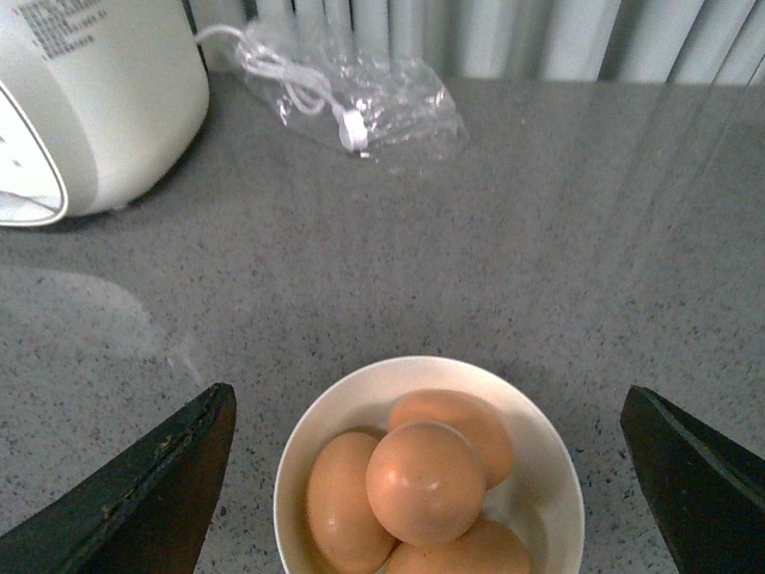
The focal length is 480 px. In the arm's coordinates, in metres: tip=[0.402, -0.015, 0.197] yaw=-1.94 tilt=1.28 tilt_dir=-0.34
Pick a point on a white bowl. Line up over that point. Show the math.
White bowl: pixel (538, 501)
Where the gripper would land: (419, 511)
Offset right in the image ≈ 0.048 m
Offset up in the image ≈ 0.019 m
Image right, in the arm's axes = (cos(yaw), sin(yaw)) = (cos(-1.94), sin(-1.94)) = (-0.361, -0.933)
Image up, in the arm's axes = (-sin(yaw), cos(yaw)) = (0.933, -0.361)
Move = offset right · image right + offset up · image up = 0.048 · (-0.361, -0.933) + 0.019 · (0.933, -0.361) = (0.000, -0.052) m
Goal = tip + move = (0.402, -0.015) + (0.000, -0.052) = (0.402, -0.067) m
Distance to move = √(0.000² + (-0.052)²) = 0.052 m
Lined up already (within 0.02 m)? 0.052 ≥ 0.02, so no
